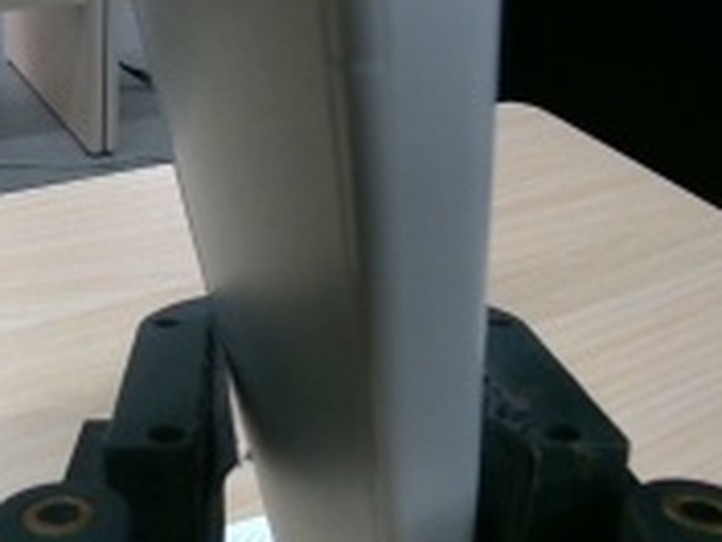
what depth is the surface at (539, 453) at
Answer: 7.6 cm
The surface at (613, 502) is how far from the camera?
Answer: 7.7 cm
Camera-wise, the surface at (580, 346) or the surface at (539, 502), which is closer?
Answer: The surface at (539, 502)
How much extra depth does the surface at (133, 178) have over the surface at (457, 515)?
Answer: 45.4 cm
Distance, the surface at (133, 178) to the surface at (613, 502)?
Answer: 48.7 cm
